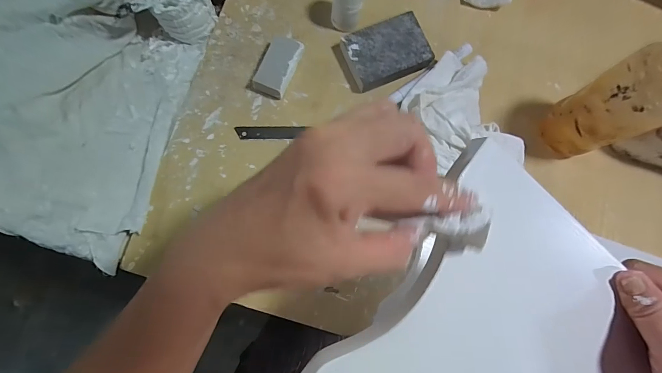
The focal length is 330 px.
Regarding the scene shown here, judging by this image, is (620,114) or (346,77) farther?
(346,77)

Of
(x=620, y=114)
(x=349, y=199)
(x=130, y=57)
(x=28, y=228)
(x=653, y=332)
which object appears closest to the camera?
(x=349, y=199)

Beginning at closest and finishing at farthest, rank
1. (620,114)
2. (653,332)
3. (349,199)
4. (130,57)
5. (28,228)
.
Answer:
(349,199)
(653,332)
(620,114)
(28,228)
(130,57)

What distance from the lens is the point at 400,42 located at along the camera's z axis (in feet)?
1.340

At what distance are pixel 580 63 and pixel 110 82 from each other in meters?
0.621

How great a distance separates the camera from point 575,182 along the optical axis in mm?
417

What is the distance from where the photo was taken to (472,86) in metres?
0.413

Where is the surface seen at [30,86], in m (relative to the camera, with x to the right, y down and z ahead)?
(-0.365, -0.122, 0.405)

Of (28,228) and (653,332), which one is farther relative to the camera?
(28,228)

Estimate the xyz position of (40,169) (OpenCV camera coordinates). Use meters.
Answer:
(-0.337, -0.020, 0.387)

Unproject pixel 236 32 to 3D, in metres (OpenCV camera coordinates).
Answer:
(-0.119, -0.193, 0.421)

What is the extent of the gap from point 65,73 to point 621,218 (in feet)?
2.364

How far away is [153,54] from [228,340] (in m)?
0.575

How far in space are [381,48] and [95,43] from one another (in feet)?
1.158

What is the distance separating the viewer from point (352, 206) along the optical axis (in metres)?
0.143

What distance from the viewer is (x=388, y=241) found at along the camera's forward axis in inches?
6.61

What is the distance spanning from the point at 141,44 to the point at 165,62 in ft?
0.125

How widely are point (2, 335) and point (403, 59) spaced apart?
1558mm

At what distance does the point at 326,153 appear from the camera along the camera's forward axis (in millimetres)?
143

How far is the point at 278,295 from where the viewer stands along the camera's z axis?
0.373 metres

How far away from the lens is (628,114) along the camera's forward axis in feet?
1.014

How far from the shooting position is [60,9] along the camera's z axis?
15.93 inches

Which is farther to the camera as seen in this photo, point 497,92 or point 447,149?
point 497,92
